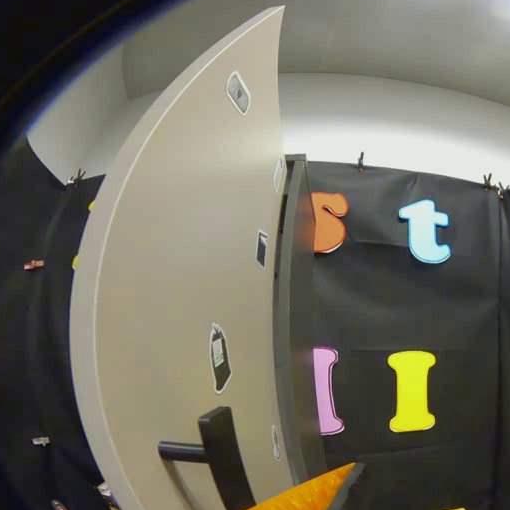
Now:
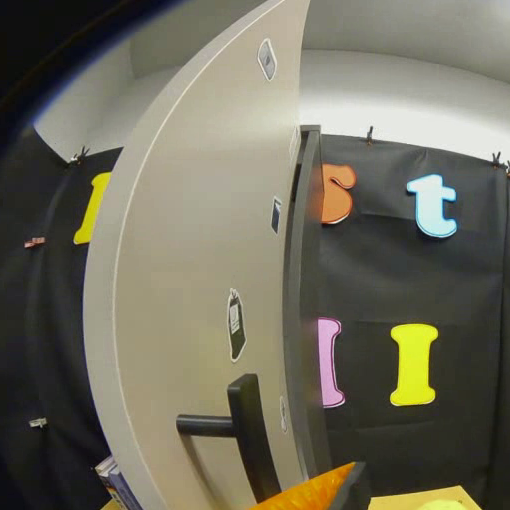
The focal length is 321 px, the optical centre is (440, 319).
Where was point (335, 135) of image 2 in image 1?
[326, 162]
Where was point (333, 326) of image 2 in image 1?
[329, 355]
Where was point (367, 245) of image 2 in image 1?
[361, 274]
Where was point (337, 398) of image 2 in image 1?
[336, 425]
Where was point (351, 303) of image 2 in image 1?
[346, 332]
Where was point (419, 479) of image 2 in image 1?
[420, 503]
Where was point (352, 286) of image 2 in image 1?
[347, 315]
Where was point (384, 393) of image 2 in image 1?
[383, 420]
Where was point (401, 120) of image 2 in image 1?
[391, 145]
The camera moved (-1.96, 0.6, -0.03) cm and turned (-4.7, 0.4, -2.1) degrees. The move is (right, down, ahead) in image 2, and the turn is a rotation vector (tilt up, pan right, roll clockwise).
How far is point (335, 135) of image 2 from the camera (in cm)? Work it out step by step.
Same point in image 1: (326, 162)
Lens distortion: too large to triangulate
Estimated depth: about 91.9 cm
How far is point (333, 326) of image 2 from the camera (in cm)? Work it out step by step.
Same point in image 1: (329, 355)
Lens distortion: too large to triangulate
Estimated depth: about 97.6 cm
